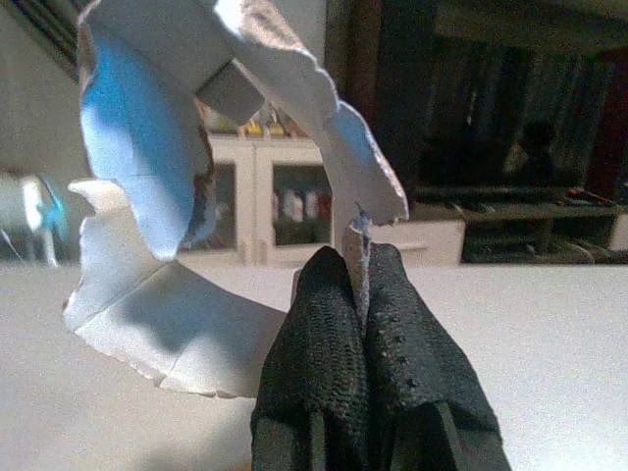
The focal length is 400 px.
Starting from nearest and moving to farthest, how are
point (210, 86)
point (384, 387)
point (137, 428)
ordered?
1. point (384, 387)
2. point (210, 86)
3. point (137, 428)

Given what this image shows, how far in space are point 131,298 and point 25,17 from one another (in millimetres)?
1364

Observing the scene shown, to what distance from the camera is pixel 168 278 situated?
118 millimetres

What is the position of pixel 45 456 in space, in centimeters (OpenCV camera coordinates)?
(-17.6, 14.3, 25.3)

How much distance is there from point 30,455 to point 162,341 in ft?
0.78

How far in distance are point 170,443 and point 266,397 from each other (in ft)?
0.84

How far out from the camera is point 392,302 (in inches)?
2.69

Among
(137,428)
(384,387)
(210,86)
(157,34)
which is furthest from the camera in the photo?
(137,428)

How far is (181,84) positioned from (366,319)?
0.09 m

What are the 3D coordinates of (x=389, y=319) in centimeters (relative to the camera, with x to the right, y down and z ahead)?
(1.2, 1.4, 6.5)

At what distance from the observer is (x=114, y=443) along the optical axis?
0.872 feet

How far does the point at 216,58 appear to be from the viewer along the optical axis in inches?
4.51

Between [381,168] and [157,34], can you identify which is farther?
[157,34]

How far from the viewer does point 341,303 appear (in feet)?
0.22

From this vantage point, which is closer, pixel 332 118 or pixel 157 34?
pixel 332 118

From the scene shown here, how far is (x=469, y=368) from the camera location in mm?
61

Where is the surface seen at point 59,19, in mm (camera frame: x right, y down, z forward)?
(-724, -603, 1094)

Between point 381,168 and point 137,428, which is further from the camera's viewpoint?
point 137,428

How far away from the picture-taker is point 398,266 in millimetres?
80

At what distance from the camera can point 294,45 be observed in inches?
2.51

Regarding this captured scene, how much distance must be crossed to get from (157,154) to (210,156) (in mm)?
23

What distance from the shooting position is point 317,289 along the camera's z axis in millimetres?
71
